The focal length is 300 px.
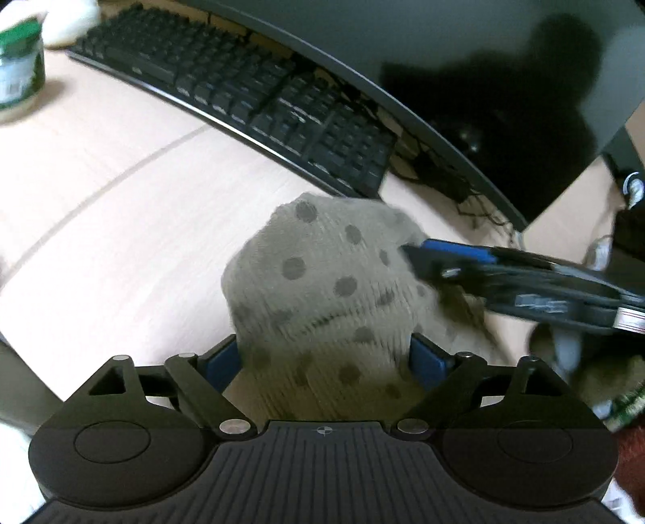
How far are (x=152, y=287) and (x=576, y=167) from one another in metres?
0.448

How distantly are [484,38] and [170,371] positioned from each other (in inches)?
14.67

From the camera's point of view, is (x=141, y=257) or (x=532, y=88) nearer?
(x=141, y=257)

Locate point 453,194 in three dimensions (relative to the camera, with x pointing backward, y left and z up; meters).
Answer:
(-0.485, -0.224, 0.131)

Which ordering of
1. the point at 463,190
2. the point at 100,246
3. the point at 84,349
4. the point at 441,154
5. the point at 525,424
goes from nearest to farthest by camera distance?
the point at 525,424
the point at 84,349
the point at 100,246
the point at 441,154
the point at 463,190

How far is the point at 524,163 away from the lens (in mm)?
288

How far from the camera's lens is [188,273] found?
0.571 feet

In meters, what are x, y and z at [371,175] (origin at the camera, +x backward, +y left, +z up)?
(-0.298, -0.048, 0.097)

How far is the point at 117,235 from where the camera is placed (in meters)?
0.157

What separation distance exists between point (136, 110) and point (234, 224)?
16.1cm

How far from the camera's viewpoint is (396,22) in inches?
9.05

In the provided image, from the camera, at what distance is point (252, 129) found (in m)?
0.259

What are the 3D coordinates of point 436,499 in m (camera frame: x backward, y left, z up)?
(-0.041, -0.020, -0.041)

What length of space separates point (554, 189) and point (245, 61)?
39.5cm

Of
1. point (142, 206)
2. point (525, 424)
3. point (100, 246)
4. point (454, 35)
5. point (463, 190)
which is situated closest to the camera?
point (525, 424)

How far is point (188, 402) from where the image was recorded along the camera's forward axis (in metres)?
0.070

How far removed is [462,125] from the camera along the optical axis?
0.935 ft

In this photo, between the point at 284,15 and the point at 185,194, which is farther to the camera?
the point at 284,15

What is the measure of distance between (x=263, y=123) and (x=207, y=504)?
0.942 feet

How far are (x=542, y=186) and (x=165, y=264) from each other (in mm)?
401

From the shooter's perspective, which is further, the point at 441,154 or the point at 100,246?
the point at 441,154

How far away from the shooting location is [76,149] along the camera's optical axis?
0.536ft

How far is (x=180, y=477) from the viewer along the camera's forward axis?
0.044m
